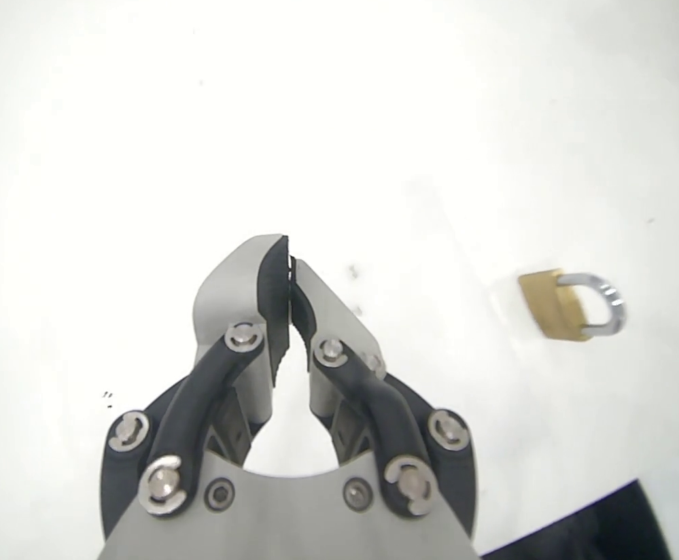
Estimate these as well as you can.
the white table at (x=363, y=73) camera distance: 24.3 cm
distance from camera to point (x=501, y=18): 25.7 cm
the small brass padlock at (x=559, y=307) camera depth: 20.7 cm
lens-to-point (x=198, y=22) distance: 23.3 cm
